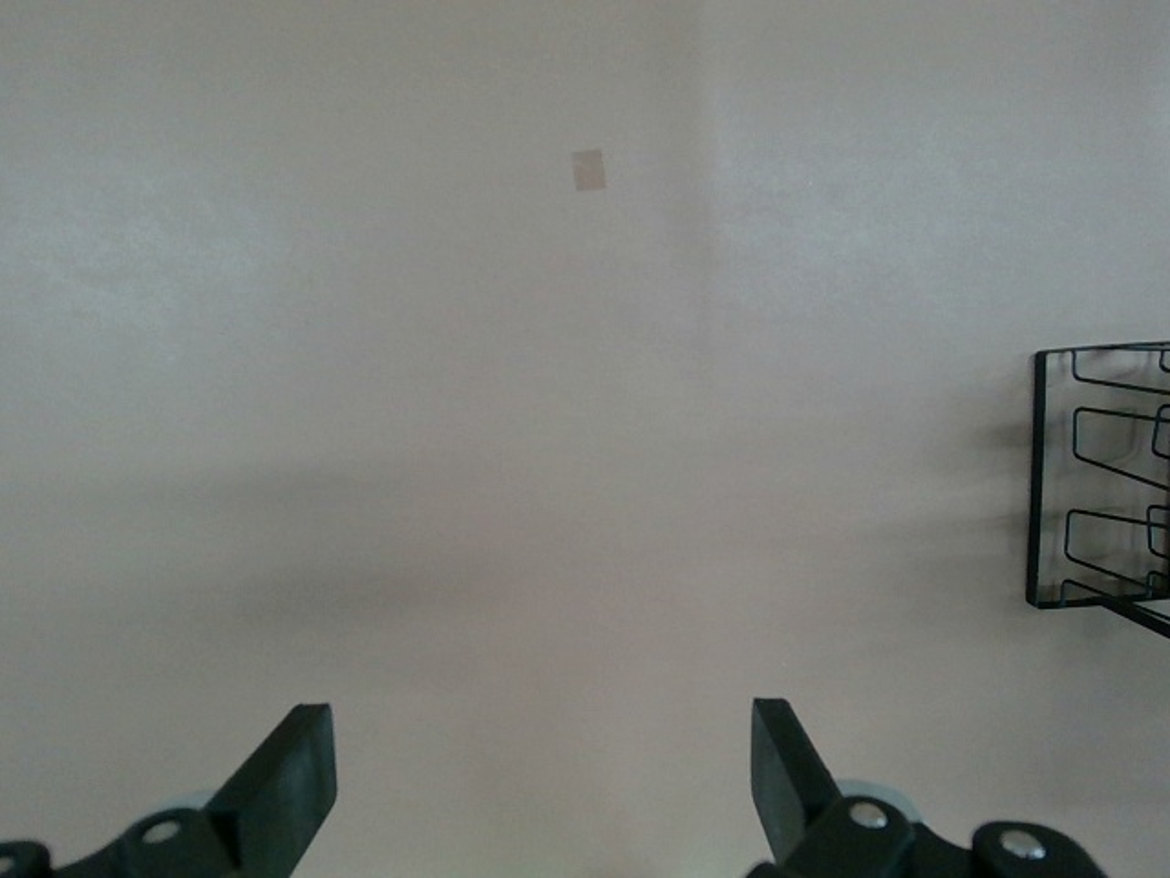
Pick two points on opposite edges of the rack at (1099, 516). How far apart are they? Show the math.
Real span: about 22.7 cm
Opposite edges: (1097, 346), (1097, 604)
Span in pixels = 604 - 346 = 258 px
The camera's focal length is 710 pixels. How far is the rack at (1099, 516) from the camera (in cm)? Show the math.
Distance = focal length * real span / span in pixels = 710 * 22.7 / 258 = 62.5 cm
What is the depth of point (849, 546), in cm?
61.1
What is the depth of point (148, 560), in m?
0.59
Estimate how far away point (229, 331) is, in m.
0.56
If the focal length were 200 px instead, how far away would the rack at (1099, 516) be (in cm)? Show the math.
Distance = focal length * real span / span in pixels = 200 * 22.7 / 258 = 17.6 cm
